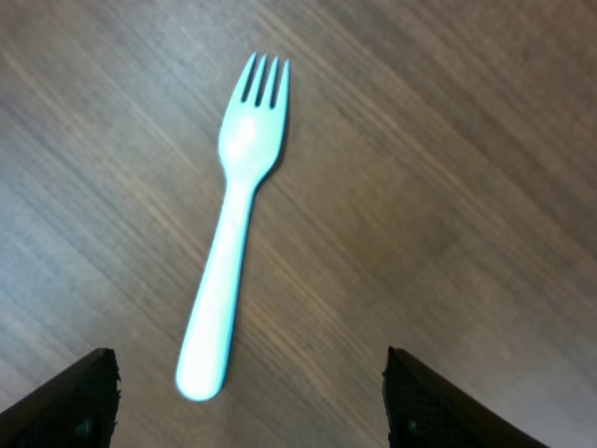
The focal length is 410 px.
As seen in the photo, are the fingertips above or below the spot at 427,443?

above

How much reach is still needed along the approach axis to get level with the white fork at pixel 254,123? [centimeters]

10.1

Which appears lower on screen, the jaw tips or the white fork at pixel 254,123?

the jaw tips

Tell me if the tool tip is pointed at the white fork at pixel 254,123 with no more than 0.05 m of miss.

yes

